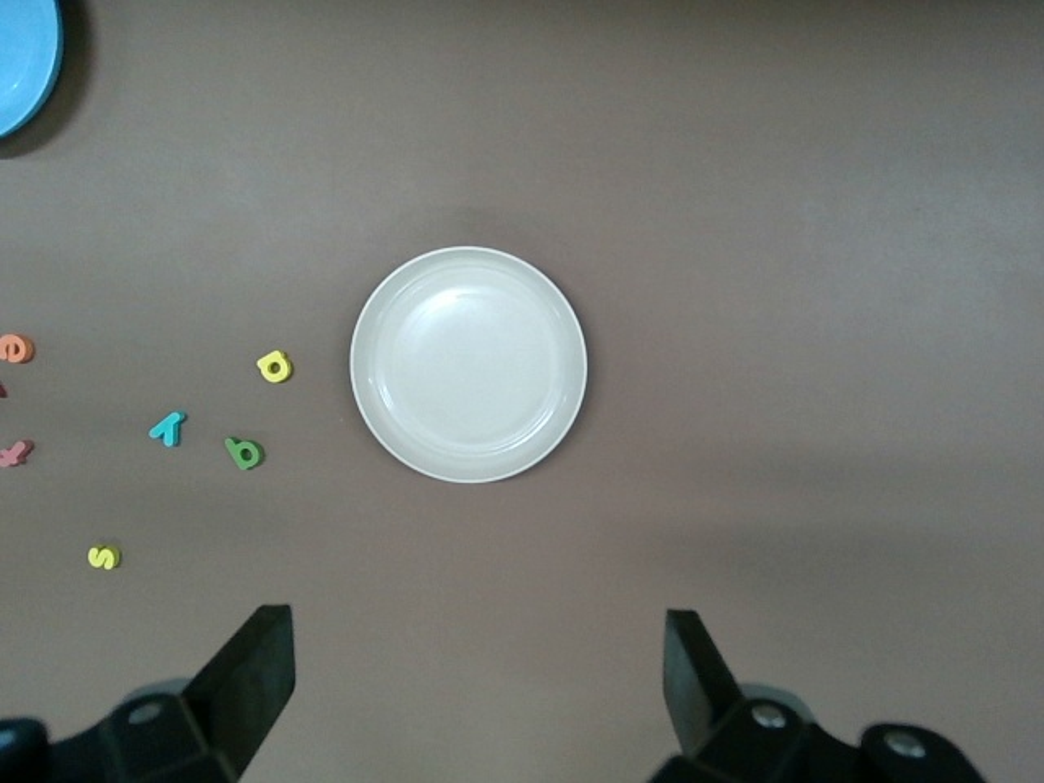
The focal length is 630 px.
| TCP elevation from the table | 39.3cm |
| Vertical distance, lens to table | 54.7cm |
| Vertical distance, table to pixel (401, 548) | 0.0cm |
